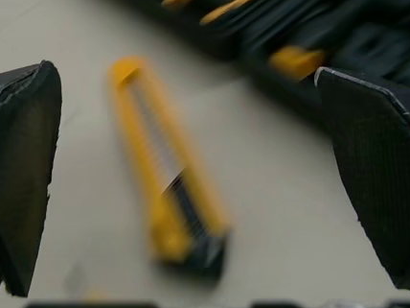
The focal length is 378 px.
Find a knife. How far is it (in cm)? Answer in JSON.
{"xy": [170, 166], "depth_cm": 20.1}
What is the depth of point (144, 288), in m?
0.16
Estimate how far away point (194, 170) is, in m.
0.20
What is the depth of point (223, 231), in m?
0.17
